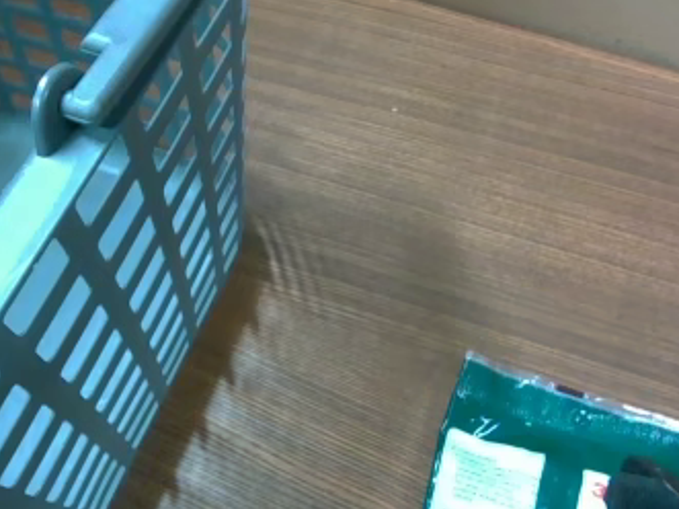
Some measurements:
Which half of a mirrored copy of this photo contains the green packet at (538, 440), left or right?
left
If the camera were rotated 180 degrees about its viewing axis, would the green packet at (538, 440) appear to the left of the gripper?
yes
